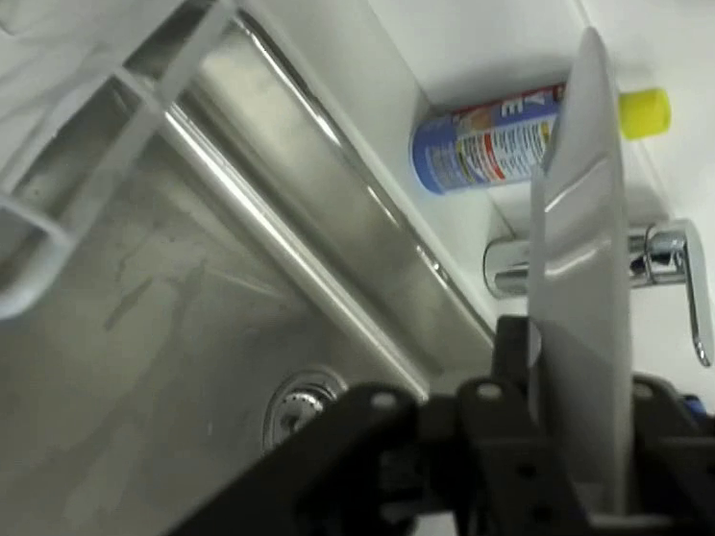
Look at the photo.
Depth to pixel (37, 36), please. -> 0.349 m
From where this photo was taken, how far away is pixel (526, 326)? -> 0.154 m
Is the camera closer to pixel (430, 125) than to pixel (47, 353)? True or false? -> false
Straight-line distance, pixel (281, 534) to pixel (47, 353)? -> 0.401 m
